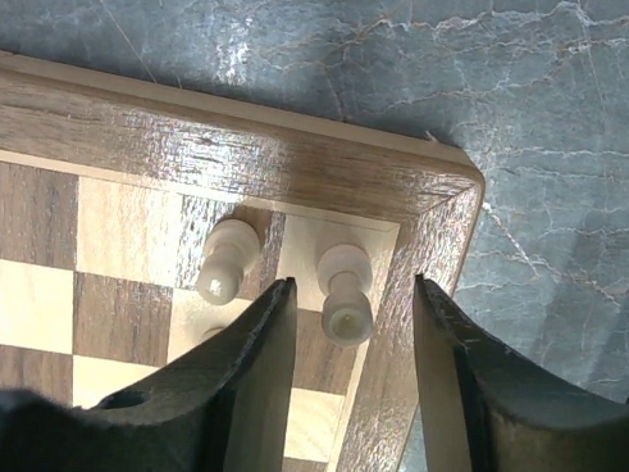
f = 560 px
Prompt: does the board at <26, 190> fall within 2 inches of gripper tips
A: No B: Yes
Response: A: No

